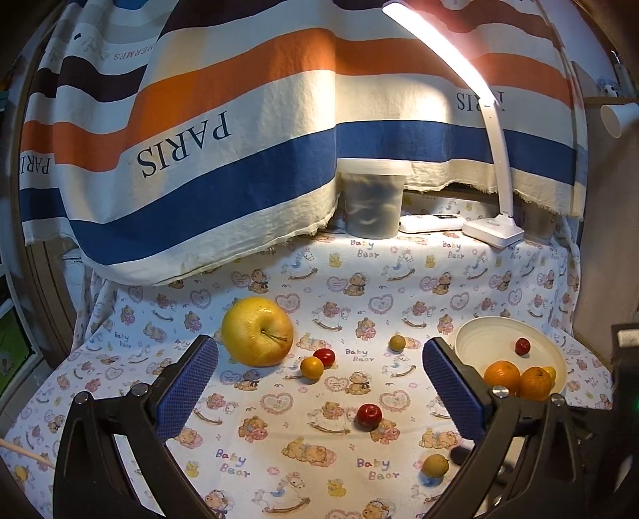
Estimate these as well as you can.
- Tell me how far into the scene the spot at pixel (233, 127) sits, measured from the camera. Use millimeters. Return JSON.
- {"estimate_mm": 235}
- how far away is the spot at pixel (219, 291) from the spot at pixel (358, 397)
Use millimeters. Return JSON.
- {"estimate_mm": 238}
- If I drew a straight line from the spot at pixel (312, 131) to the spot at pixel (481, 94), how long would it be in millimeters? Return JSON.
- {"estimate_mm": 251}
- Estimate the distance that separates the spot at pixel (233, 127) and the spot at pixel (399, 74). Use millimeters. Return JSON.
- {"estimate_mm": 256}
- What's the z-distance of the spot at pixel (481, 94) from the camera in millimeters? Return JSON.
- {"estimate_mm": 220}
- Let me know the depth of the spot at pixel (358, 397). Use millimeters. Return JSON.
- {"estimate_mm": 249}
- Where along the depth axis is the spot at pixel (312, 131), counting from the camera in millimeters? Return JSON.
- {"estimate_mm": 243}
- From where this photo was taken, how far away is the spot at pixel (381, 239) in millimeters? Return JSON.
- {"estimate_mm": 323}
